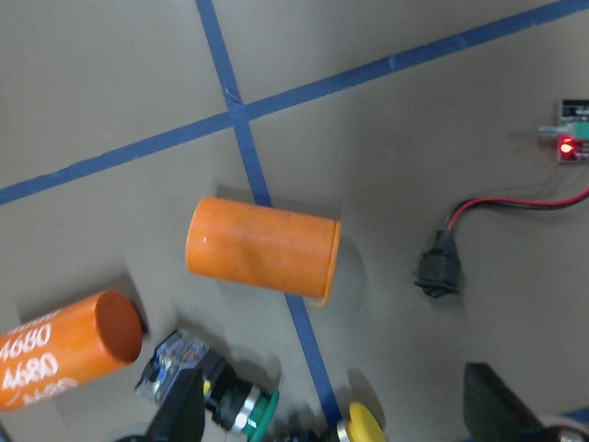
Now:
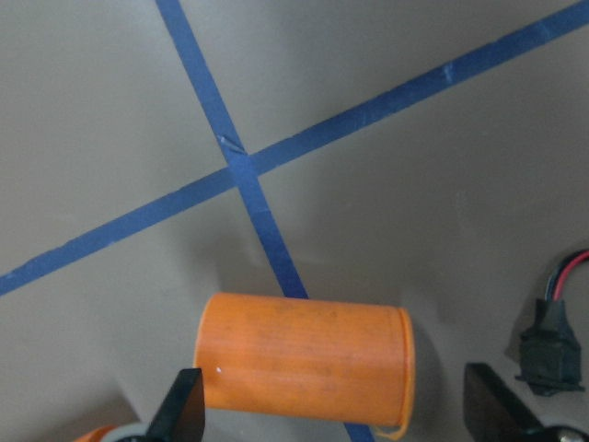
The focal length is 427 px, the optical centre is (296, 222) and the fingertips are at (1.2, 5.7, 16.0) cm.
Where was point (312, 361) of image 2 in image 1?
[268, 241]
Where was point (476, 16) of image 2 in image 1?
[415, 25]
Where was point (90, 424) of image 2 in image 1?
[100, 293]
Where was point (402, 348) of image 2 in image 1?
[330, 242]
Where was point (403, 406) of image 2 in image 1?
[326, 282]
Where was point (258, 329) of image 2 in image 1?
[235, 217]
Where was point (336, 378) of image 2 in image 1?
[283, 254]
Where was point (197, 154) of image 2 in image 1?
[207, 100]
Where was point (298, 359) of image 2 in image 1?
[259, 238]
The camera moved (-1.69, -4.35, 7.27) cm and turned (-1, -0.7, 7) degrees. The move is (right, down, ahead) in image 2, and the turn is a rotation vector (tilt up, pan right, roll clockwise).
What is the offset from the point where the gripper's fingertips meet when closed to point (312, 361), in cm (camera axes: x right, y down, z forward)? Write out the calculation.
Match in image 1: (268, 241)
Lens distortion: small
Without the rotation = (268, 241) rotated by (1, 0.7, -7) degrees = (275, 236)
Disparity in y = 236 - 361 = -125 px
Pixels from centre = 236 - 222 = 14 px
Depth = (focal length * move down - pixels from centre * move ahead) / disparity = (427 * (-4.35) - 14 * 7.27) / (-125) = (-1857.45 - 101.78) / (-125) = -1959.23 / (-125) = 15.7 cm
Right of the camera = (x - centre x) * depth / focal length = (312 - 296) * 15.7 / 427 = 0.6 cm
Down from the camera = (y - centre y) * depth / focal length = (361 - 222) * 15.7 / 427 = 5.1 cm
From the fingertips = (right, down, depth) - fingertips = (0.6, 5.1, 15.7) - (1.2, 5.7, 16.0) = (-0.6, -0.6, -0.3) cm
Between the fingers? yes
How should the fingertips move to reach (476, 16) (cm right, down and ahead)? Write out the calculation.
Match in image 1: (415, 25)
Lens distortion: small
Without the rotation = (415, 25) rotated by (1, 0.7, -7) degrees = (396, 2)
Disparity in x = 396 - 476 = -80 px
Pixels from centre = 396 - 296 = 100 px
Depth = (focal length * move right - pixels from centre * move ahead) / disparity = (427 * (-1.69) - 100 * 7.27) / (-80) = (-721.63 - 727) / (-80) = -1448.63 / (-80) = 18.1 cm
Right of the camera = (x - centre x) * depth / focal length = (476 - 296) * 18.1 / 427 = 7.6 cm
Down from the camera = (y - centre y) * depth / focal length = (16 - 222) * 18.1 / 427 = -8.7 cm
From the fingertips = (right, down, depth) - fingertips = (7.6, -8.7, 18.1) - (1.2, 5.7, 16.0) = (6.4, -14.4, 2.1) cm
Between the fingers? no
